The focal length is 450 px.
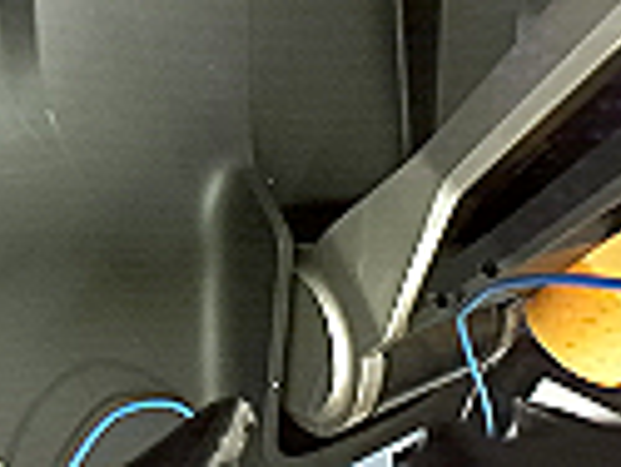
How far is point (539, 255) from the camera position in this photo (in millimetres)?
209

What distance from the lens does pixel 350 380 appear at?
25.9cm

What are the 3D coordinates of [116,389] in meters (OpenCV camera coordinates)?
(-0.117, 0.094, 0.261)

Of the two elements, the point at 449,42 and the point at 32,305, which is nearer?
the point at 32,305

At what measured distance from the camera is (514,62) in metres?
0.20

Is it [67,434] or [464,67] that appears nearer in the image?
[67,434]

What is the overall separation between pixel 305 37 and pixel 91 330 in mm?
265

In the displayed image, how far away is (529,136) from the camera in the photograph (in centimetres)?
20.2

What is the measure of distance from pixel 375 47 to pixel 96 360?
0.34m

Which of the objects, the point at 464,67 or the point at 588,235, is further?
the point at 464,67

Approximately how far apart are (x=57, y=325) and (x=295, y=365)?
144 millimetres

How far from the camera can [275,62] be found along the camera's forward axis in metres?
0.34

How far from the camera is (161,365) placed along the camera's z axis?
10.93 inches

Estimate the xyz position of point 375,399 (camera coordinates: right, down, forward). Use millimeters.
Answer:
(39, 102, 271)

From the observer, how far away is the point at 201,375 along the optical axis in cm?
29.7

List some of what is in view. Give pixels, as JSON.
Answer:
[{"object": "blue cable", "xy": [583, 280]}]

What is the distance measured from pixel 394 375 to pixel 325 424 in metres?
0.06

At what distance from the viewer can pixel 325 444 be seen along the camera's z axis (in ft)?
1.15
